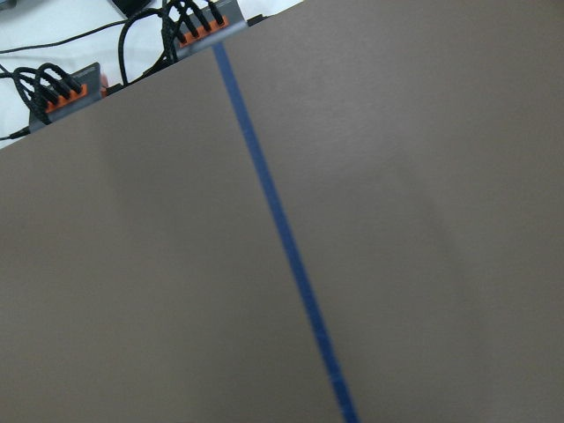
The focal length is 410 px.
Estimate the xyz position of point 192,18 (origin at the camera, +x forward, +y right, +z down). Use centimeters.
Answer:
(43.6, -9.7, -20.5)

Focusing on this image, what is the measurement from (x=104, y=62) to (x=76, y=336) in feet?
1.06

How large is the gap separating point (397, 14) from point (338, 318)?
0.790ft

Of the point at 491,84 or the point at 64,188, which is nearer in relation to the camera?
the point at 491,84

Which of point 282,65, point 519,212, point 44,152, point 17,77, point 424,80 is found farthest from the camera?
point 17,77

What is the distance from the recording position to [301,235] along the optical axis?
30.9 cm

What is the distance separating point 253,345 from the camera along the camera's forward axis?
30.2 centimetres

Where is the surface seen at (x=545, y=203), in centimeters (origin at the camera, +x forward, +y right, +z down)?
(28.2, 18.2, -0.5)

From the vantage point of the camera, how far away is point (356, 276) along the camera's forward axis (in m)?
0.30

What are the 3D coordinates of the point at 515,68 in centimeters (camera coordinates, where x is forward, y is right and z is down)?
(30.1, 17.2, -10.5)

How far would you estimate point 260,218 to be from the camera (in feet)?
1.04

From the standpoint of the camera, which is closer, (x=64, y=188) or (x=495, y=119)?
(x=495, y=119)

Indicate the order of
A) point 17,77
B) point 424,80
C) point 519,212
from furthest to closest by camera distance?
point 17,77 > point 424,80 > point 519,212

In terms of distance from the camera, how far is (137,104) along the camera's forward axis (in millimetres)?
352

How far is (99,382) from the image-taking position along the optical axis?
12.50 inches

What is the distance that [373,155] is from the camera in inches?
12.16

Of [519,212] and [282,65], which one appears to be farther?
[282,65]

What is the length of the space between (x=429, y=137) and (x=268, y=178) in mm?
125

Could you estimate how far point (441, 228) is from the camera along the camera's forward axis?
0.29 m

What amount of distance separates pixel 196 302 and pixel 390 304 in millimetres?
145

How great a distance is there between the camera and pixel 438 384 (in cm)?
27.6

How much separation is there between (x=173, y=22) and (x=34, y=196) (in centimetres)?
20.9

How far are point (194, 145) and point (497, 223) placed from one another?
0.24 m
